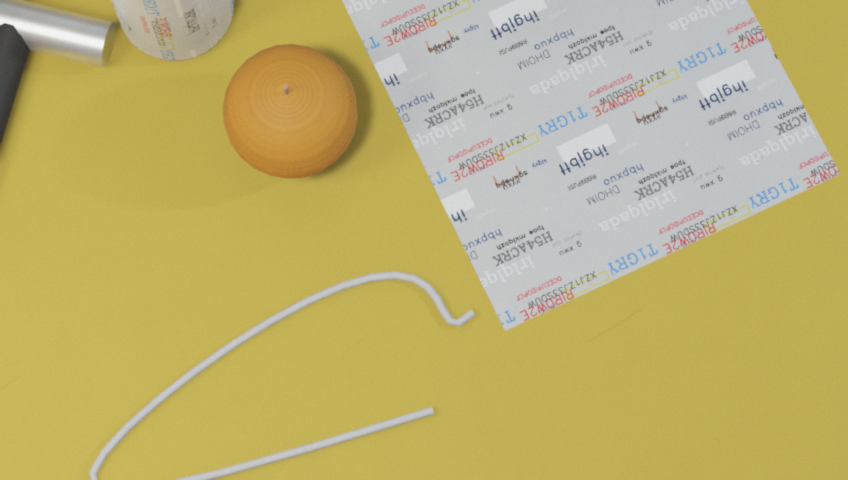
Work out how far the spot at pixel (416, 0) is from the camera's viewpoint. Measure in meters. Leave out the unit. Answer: 1.26
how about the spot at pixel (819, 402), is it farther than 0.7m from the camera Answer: yes
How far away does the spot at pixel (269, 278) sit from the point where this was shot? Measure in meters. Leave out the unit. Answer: 1.22
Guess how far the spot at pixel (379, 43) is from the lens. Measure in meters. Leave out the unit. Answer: 1.25
